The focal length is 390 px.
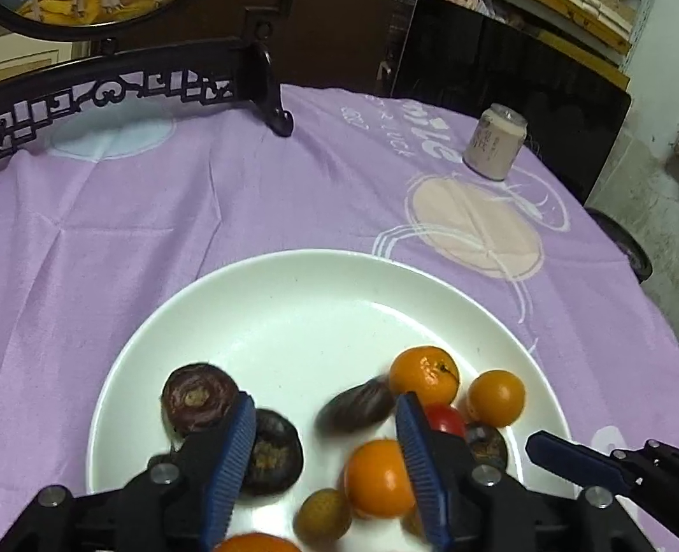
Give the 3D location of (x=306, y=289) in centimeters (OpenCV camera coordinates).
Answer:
(-2.0, 0.8, 23.9)

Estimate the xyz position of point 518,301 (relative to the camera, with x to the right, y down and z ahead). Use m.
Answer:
(0.157, 0.020, 0.318)

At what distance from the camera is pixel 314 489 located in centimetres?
17.1

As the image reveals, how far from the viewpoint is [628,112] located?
1.186m

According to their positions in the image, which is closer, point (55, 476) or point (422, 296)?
point (55, 476)

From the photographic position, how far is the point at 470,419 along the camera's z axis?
0.212 meters

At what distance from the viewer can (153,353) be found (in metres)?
0.175

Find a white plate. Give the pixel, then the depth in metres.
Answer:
[299, 304], 0.236 metres

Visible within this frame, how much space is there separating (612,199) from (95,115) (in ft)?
5.731

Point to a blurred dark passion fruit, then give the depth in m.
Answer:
[356,404], 0.174 m

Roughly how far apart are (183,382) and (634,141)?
1.753 m

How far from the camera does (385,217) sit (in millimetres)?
352

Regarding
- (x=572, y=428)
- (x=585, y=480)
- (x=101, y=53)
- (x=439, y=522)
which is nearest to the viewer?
(x=439, y=522)

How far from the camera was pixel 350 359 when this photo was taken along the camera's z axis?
22.8 centimetres

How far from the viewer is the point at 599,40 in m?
1.036

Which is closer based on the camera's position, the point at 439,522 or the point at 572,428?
the point at 439,522

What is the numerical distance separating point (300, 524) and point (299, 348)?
0.336 feet

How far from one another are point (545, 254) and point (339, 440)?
0.310 m

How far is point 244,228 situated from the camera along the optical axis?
29.2cm
